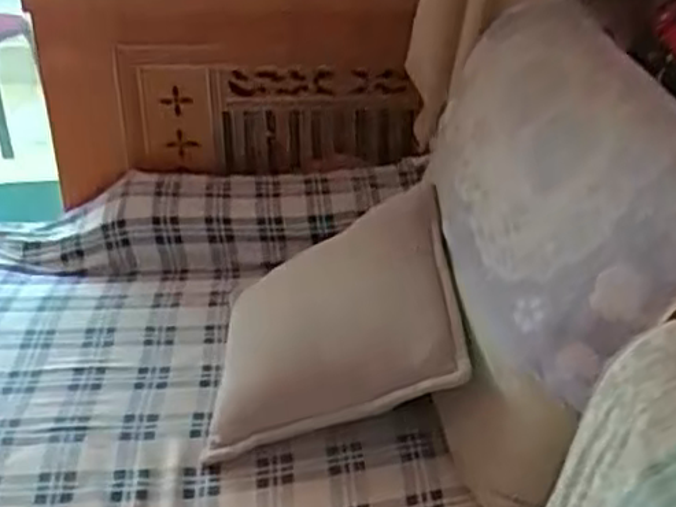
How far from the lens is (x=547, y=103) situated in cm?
128.7

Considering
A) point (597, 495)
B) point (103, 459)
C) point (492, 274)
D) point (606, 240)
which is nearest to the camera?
point (597, 495)

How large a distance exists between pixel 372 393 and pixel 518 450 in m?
0.215

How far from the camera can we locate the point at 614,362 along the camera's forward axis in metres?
0.964

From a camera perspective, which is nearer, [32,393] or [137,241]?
[32,393]

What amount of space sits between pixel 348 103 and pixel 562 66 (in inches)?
23.73

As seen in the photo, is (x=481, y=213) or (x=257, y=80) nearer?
(x=481, y=213)

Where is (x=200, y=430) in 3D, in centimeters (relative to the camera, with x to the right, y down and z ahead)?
(-20.9, 27.1, 133.6)

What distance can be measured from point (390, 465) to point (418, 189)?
17.76 inches

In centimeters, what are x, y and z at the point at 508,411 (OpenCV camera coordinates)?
(22.9, 21.3, 117.0)

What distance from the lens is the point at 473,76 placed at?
1483 mm

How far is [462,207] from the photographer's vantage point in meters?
1.289

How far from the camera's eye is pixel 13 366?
1463mm

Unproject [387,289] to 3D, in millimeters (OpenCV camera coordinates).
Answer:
(74, 54, 1310)

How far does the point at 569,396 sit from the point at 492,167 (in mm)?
390

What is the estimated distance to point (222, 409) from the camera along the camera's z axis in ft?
4.483

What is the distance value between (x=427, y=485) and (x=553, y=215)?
42.6cm

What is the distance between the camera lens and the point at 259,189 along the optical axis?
5.830ft

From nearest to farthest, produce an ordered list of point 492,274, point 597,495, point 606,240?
point 597,495 < point 606,240 < point 492,274

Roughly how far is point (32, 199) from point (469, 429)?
6.680ft

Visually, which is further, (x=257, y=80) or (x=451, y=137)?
(x=257, y=80)

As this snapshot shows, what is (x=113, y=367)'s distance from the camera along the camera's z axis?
1470mm

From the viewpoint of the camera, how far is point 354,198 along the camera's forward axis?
1.773 metres
